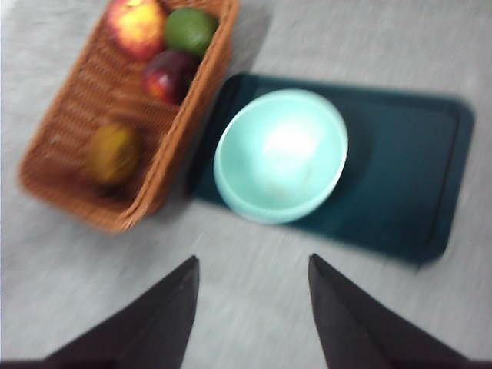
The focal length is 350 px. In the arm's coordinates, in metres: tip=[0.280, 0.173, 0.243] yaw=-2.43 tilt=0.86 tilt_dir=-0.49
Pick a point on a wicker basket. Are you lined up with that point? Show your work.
Wicker basket: pixel (181, 123)
Going straight down, the gripper lands at: (344, 309)
Offset right in the picture ≈ -0.137 m
Offset up in the picture ≈ 0.179 m
Picture right, in the arm's axes = (cos(yaw), sin(yaw)) = (cos(-2.43), sin(-2.43)) = (-0.757, -0.653)
Picture up, in the arm's axes = (-sin(yaw), cos(yaw)) = (0.653, -0.757)
Move = offset right × picture right + offset up × picture up = -0.137 × (-0.757, -0.653) + 0.179 × (0.653, -0.757) = (0.221, -0.046) m
Goal = tip + move = (0.280, 0.173) + (0.221, -0.046) = (0.501, 0.127) m
Distance to move = √(0.221² + (-0.046)²) = 0.226 m
Lined up (within 0.02 m)? 0.226 ≥ 0.02, so no
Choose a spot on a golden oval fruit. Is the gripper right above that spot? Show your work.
Golden oval fruit: pixel (114, 154)
Going straight down, the gripper lands at: (344, 309)
Offset right in the picture ≈ -0.219 m
Offset up in the picture ≈ 0.157 m
Picture right, in the arm's axes = (cos(yaw), sin(yaw)) = (cos(-2.43), sin(-2.43)) = (-0.757, -0.653)
Picture up, in the arm's axes = (-sin(yaw), cos(yaw)) = (0.653, -0.757)
Move = offset right × picture right + offset up × picture up = -0.219 × (-0.757, -0.653) + 0.157 × (0.653, -0.757) = (0.268, 0.024) m
Goal = tip + move = (0.280, 0.173) + (0.268, 0.024) = (0.548, 0.197) m
Distance to move = √(0.268² + 0.024²) = 0.269 m
Lined up (within 0.02 m)? 0.269 ≥ 0.02, so no
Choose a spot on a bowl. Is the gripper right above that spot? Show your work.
Bowl: pixel (280, 154)
Going straight down, the gripper lands at: (344, 309)
Offset right in the picture ≈ -0.047 m
Offset up in the picture ≈ 0.153 m
Picture right, in the arm's axes = (cos(yaw), sin(yaw)) = (cos(-2.43), sin(-2.43)) = (-0.757, -0.653)
Picture up, in the arm's axes = (-sin(yaw), cos(yaw)) = (0.653, -0.757)
Move = offset right × picture right + offset up × picture up = -0.047 × (-0.757, -0.653) + 0.153 × (0.653, -0.757) = (0.135, -0.085) m
Goal = tip + move = (0.280, 0.173) + (0.135, -0.085) = (0.415, 0.088) m
Distance to move = √(0.135² + (-0.085)²) = 0.160 m
Lined up (within 0.02 m)? 0.160 ≥ 0.02, so no
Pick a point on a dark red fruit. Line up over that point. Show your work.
Dark red fruit: pixel (171, 77)
Going straight down, the gripper lands at: (344, 309)
Offset right in the picture ≈ -0.151 m
Offset up in the picture ≈ 0.236 m
Picture right, in the arm's axes = (cos(yaw), sin(yaw)) = (cos(-2.43), sin(-2.43)) = (-0.757, -0.653)
Picture up, in the arm's axes = (-sin(yaw), cos(yaw)) = (0.653, -0.757)
Move = offset right × picture right + offset up × picture up = -0.151 × (-0.757, -0.653) + 0.236 × (0.653, -0.757) = (0.268, -0.080) m
Goal = tip + move = (0.280, 0.173) + (0.268, -0.080) = (0.548, 0.093) m
Distance to move = √(0.268² + (-0.080)²) = 0.280 m
Lined up already (within 0.02 m)? 0.280 ≥ 0.02, so no
